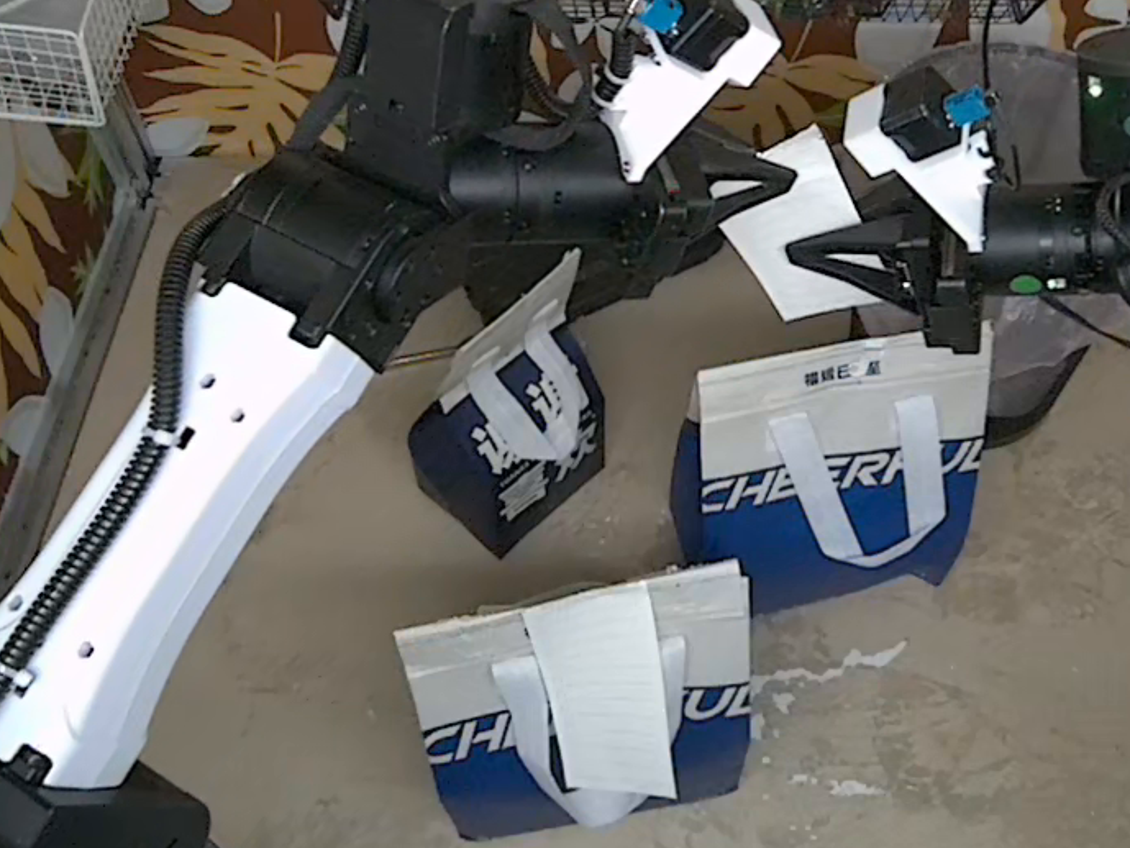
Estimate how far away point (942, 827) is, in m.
0.838
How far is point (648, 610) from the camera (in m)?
0.669
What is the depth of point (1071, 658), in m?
0.917
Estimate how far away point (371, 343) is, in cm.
47.4
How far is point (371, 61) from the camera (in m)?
0.477
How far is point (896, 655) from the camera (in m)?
0.918
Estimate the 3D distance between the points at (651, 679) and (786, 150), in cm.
30.8
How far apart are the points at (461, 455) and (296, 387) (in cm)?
42.4
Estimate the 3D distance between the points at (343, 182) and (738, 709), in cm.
42.2
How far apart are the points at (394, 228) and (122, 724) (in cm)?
20.1
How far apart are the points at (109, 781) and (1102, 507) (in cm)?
79.8
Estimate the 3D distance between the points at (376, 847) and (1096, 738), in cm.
51.7
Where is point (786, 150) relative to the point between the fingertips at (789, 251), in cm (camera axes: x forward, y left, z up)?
-5.6, 0.8, 4.9
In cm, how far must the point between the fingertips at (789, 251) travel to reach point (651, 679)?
25.3
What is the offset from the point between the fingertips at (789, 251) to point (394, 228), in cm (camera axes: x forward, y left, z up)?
-19.9, 17.4, 0.3
